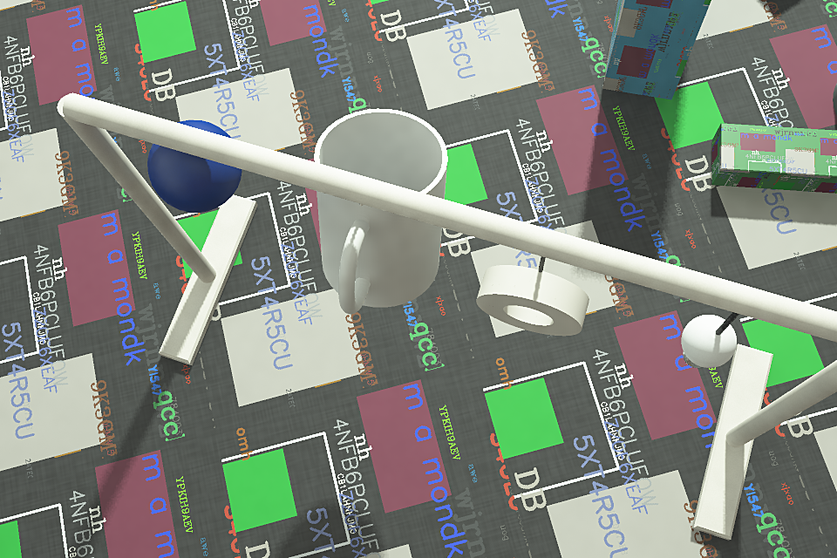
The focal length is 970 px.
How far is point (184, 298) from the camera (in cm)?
86.6
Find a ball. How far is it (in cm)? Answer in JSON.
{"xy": [192, 175], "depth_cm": 57.1}
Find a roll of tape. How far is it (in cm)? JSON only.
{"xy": [534, 295], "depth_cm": 57.0}
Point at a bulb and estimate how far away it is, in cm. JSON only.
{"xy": [707, 343], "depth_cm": 57.5}
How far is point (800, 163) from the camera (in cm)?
85.0
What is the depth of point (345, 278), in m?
0.57
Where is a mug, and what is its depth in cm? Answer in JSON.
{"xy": [380, 234], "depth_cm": 58.8}
